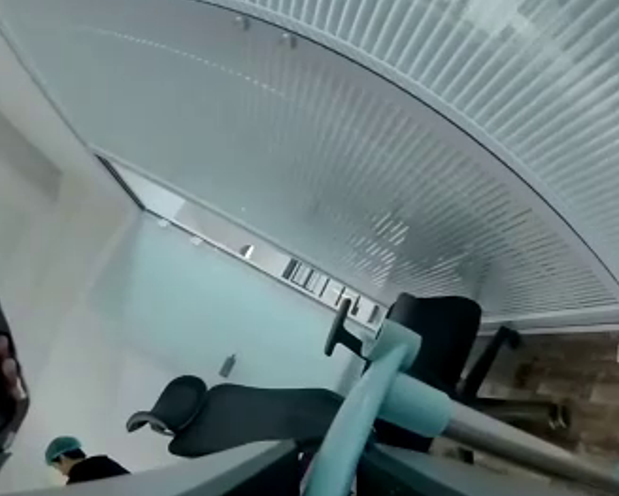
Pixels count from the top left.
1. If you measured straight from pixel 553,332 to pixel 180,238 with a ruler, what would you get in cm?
248.9
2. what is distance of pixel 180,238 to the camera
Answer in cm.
231.2
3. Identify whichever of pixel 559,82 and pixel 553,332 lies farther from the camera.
pixel 553,332
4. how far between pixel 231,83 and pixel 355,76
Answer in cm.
33.8
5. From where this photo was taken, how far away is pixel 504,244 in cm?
63.4
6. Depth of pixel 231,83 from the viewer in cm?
68.2
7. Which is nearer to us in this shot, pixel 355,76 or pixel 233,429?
pixel 355,76
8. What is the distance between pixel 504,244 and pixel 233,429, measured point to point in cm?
83.8
